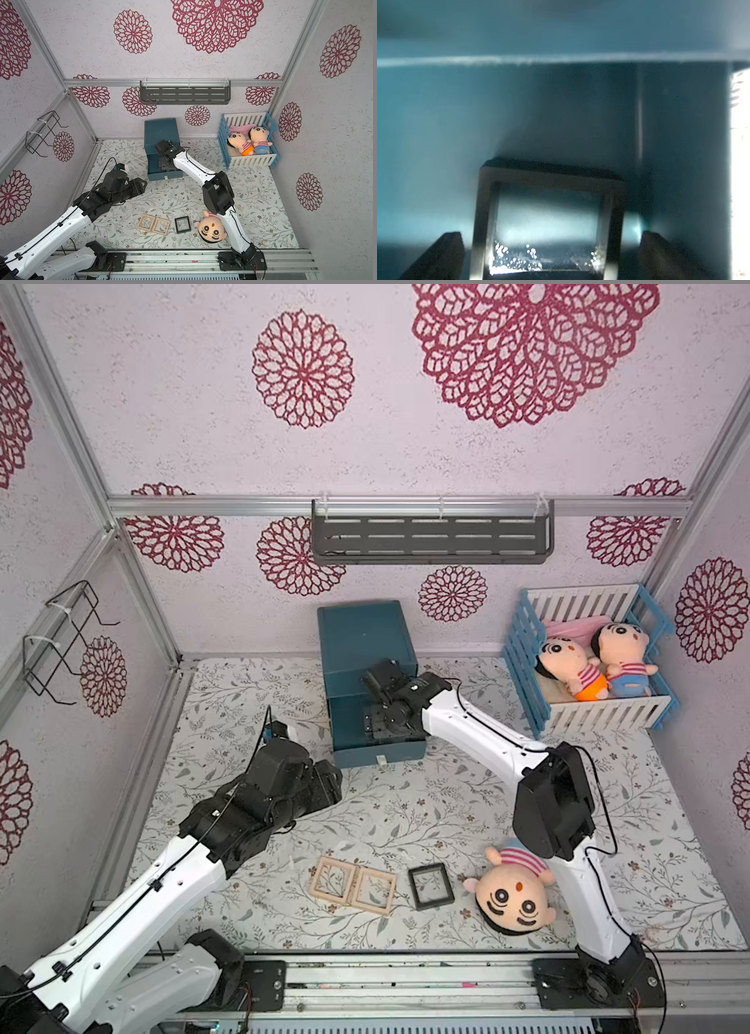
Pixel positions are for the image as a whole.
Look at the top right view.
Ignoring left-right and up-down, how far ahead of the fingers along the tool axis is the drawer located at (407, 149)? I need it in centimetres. 4.2 centimeters
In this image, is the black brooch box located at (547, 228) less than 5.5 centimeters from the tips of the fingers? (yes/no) Yes
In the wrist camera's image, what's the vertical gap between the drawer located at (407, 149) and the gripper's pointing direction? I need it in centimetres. Up by 1.8 centimeters
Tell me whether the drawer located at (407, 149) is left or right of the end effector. Left
